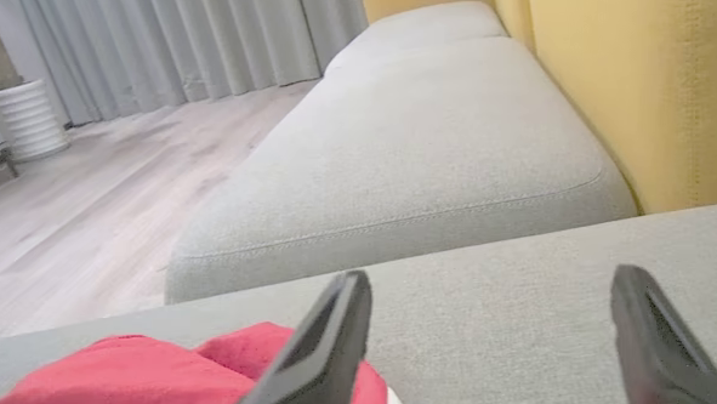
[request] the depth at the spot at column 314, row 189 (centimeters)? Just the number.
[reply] 75.8
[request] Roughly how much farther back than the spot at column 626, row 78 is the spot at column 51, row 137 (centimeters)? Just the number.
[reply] 284.8
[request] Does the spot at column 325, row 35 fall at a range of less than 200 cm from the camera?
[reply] No.
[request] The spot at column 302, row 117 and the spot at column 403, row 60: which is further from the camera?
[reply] spot at column 403, row 60
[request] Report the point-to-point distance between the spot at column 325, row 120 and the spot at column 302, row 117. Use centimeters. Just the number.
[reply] 13.4
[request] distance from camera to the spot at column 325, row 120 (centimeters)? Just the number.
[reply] 105.1
